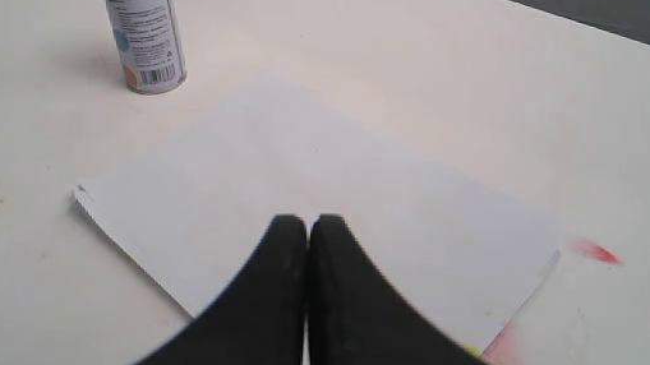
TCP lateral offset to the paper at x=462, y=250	0.117 metres to the right
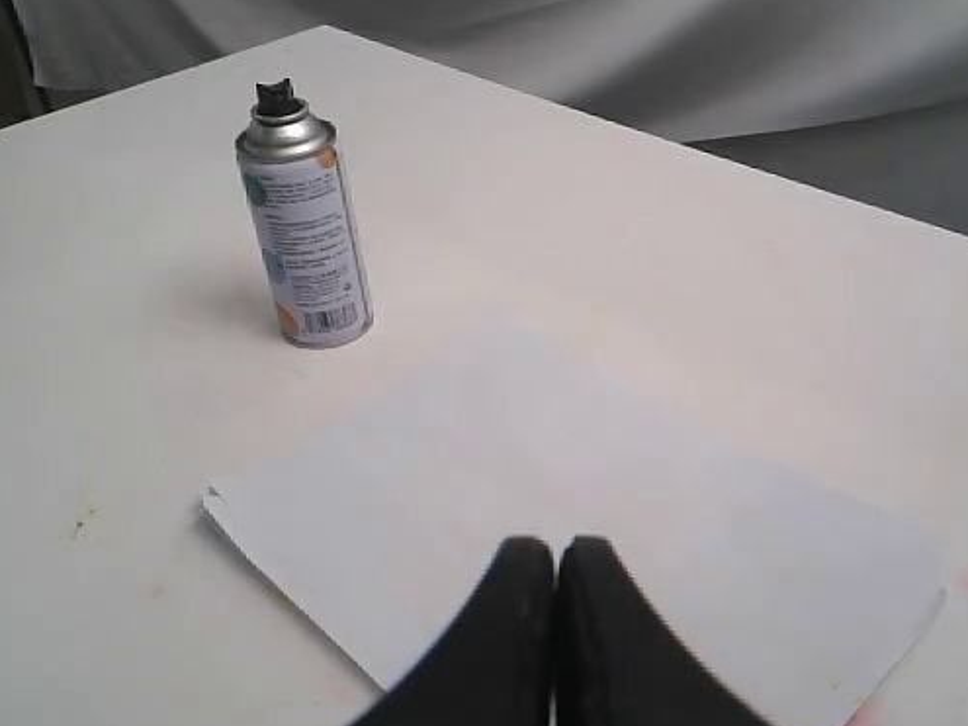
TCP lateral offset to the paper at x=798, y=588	0.119 metres to the right
